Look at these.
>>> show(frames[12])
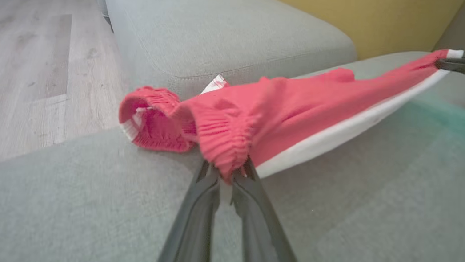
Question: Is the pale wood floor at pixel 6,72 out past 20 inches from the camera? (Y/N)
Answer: Y

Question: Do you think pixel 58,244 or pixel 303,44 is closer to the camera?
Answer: pixel 58,244

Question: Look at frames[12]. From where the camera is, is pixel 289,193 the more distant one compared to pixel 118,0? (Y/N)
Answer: N

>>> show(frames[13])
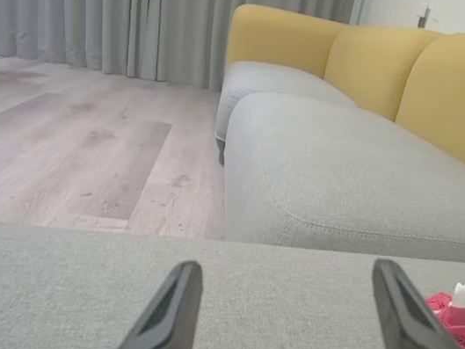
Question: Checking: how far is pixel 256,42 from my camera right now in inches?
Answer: approx. 110.9 inches

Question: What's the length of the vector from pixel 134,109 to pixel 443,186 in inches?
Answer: approx. 82.7 inches

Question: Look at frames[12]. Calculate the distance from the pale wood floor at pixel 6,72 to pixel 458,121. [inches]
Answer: approx. 61.5 inches

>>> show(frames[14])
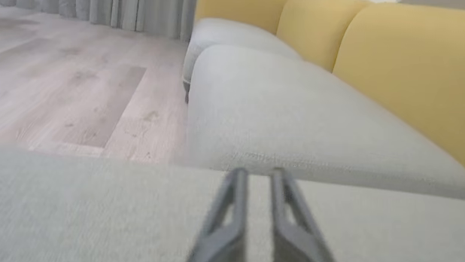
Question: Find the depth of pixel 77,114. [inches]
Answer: approx. 57.6 inches

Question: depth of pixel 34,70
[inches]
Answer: approx. 72.9 inches

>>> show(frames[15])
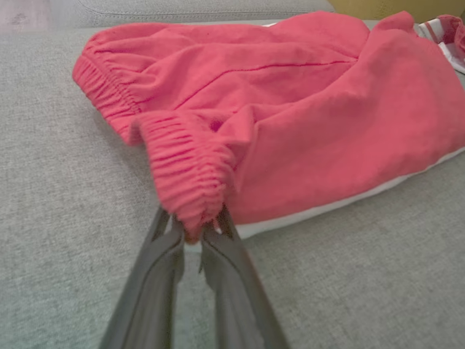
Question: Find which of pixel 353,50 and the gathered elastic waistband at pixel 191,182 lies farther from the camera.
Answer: pixel 353,50

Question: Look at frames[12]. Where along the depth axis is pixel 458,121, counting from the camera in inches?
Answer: approx. 10.2 inches

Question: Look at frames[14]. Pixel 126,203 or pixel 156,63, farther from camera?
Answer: pixel 156,63

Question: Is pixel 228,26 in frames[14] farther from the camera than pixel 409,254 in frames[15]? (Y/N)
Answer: Y

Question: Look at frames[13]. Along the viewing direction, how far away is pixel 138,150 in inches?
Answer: approx. 73.9 inches

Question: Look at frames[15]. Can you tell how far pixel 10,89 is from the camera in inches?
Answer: approx. 6.8 inches

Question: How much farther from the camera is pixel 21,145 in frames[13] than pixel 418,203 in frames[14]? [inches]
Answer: 49.6 inches

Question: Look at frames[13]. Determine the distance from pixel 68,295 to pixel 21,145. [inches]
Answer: approx. 62.7 inches

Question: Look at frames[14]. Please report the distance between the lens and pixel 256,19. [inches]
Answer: approx. 110.4 inches

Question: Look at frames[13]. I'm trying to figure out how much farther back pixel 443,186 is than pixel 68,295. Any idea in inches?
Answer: approx. 17.2 inches

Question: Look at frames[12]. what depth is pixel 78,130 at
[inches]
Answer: approx. 28.9 inches

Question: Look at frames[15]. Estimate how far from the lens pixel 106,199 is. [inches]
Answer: approx. 5.1 inches

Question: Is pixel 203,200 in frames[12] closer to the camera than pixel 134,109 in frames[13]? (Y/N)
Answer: Y

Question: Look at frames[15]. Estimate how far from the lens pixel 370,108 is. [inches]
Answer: approx. 6.7 inches

